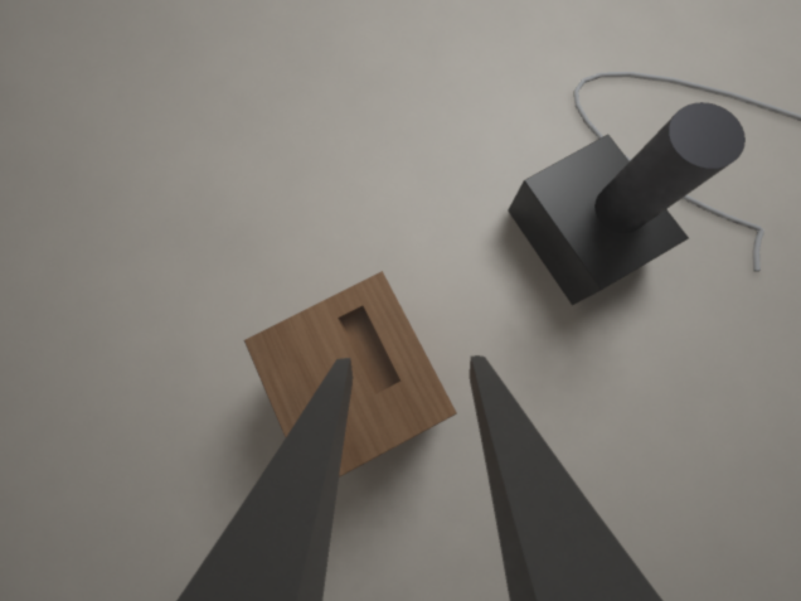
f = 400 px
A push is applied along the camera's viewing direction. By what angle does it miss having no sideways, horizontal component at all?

About 12°.

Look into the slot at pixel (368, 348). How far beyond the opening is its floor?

About 0.4 inches.

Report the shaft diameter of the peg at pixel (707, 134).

About 1.1 inches.

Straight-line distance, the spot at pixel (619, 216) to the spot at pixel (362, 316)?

About 5.5 inches.

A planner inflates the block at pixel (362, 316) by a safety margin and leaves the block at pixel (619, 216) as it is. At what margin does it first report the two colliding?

About 3.8 inches.

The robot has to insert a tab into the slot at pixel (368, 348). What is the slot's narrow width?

About 0.5 inches.

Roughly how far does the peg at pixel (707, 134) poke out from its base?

About 2.6 inches.

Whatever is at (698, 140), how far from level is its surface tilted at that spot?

About 0°.

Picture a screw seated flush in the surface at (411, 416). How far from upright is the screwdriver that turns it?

About 0°.

